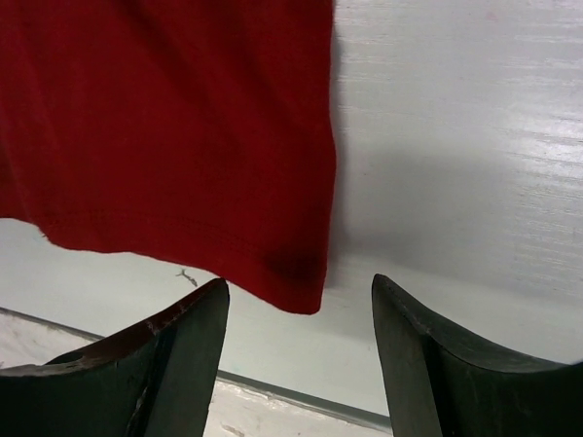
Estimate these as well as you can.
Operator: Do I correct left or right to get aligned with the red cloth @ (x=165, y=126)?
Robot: left
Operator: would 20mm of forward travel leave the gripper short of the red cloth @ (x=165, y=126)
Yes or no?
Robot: yes
